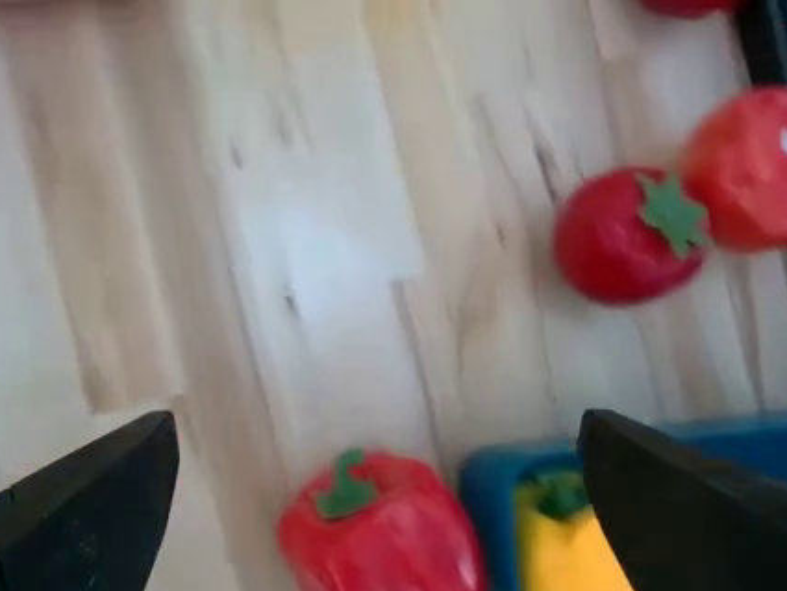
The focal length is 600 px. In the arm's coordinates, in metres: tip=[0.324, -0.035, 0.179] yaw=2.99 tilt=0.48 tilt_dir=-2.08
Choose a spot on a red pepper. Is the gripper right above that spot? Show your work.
Red pepper: at (380, 547)
Spot straight below the gripper: (277, 409)
Offset right in the image ≈ 0.034 m
Offset up in the image ≈ -0.051 m
Image right, in the arm's axes = (cos(yaw), sin(yaw)) = (cos(2.99), sin(2.99)) = (-0.989, 0.151)
Image up, in the arm's axes = (-sin(yaw), cos(yaw)) = (-0.151, -0.989)
Move = offset right × image right + offset up × image up = 0.034 × (-0.989, 0.151) + (-0.051) × (-0.151, -0.989) = (-0.026, 0.056) m
Goal = tip + move = (0.324, -0.035) + (-0.026, 0.056) = (0.298, 0.021) m
Distance to move = √((-0.026)² + 0.056²) = 0.062 m
Lined up (within 0.02 m)? 0.062 ≥ 0.02, so no
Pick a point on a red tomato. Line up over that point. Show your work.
Red tomato: at (771, 147)
Spot straight below the gripper: (277, 409)
Offset right in the image ≈ 0.226 m
Offset up in the image ≈ 0.125 m
Image right, in the arm's axes = (cos(yaw), sin(yaw)) = (cos(2.99), sin(2.99)) = (-0.989, 0.151)
Image up, in the arm's axes = (-sin(yaw), cos(yaw)) = (-0.151, -0.989)
Move = offset right × image right + offset up × image up = 0.226 × (-0.989, 0.151) + 0.125 × (-0.151, -0.989) = (-0.242, -0.089) m
Goal = tip + move = (0.324, -0.035) + (-0.242, -0.089) = (0.082, -0.124) m
Distance to move = √((-0.242)² + (-0.089)²) = 0.258 m
Lined up to begin with (within 0.02 m)? 0.258 ≥ 0.02, so no
